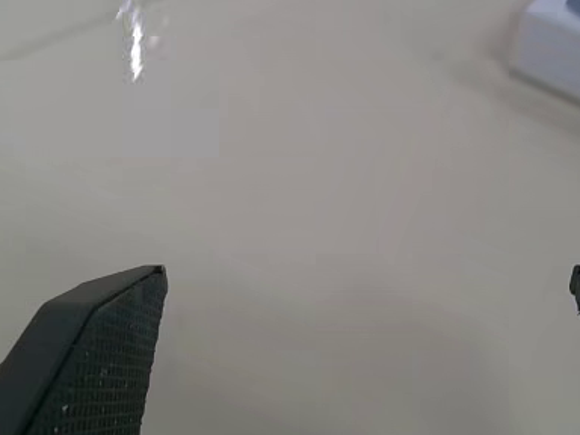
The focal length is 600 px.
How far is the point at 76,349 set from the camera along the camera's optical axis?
0.069m

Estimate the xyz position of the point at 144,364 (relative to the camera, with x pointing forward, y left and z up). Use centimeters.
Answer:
(9.0, 2.2, -2.2)

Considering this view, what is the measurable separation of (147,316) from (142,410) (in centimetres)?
1.4

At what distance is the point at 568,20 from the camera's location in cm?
22.4

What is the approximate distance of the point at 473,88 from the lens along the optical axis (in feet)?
0.787

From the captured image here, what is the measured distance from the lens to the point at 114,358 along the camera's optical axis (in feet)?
0.259

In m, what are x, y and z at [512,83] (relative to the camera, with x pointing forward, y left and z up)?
(0.245, -0.093, 0.056)

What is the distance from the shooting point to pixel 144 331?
9.3cm

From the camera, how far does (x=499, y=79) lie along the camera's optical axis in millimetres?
246

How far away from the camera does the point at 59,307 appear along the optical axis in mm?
77

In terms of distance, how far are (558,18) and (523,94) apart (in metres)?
0.031

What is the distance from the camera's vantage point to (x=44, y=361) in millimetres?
67

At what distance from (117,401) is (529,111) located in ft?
0.674

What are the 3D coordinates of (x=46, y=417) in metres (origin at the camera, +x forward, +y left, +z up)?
(0.062, 0.025, -0.021)

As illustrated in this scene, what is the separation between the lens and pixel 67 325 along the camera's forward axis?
0.240ft
